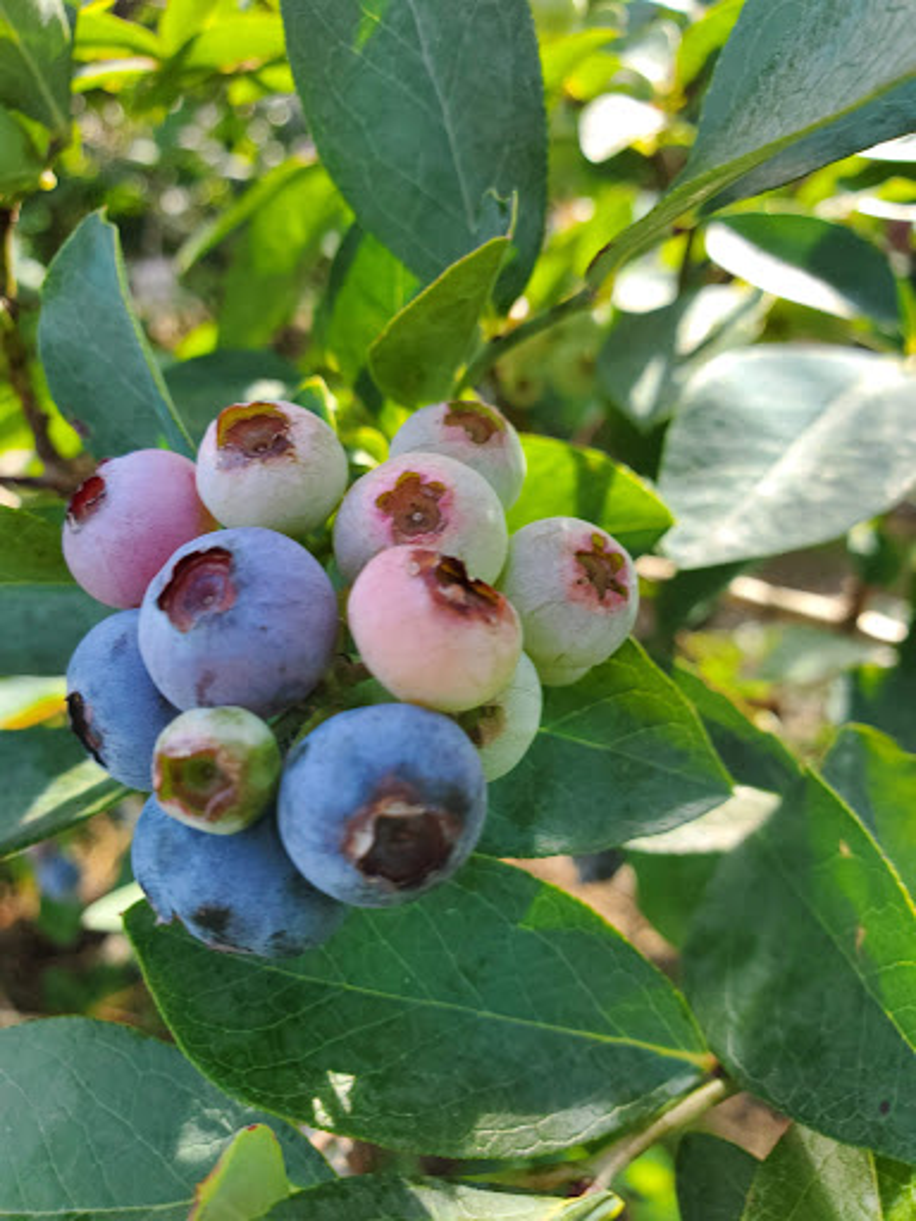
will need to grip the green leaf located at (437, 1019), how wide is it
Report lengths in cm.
2.5 centimetres

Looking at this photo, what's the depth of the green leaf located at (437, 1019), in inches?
6.0 inches

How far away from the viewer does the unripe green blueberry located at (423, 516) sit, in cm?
12.3 centimetres

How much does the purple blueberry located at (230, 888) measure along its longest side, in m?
0.015 metres

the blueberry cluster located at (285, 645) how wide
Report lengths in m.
0.039 metres

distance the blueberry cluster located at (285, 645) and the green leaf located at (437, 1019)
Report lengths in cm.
4.8 centimetres

